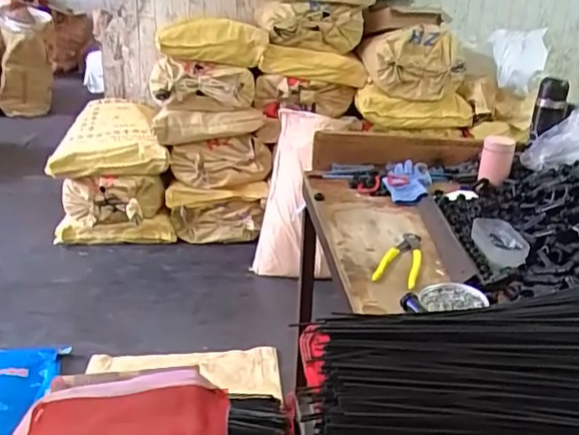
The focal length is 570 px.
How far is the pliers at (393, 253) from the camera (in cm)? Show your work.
Edge pixels: (421, 238), (406, 287)
True size parallel to the image plane ≈ 7.9 cm
Size in the image = √((421 - 406)² + (287 - 238)²) = 51 px
Depth = focal length × true size / size in the image = 570 × 7.9 / 51 = 88.3 cm
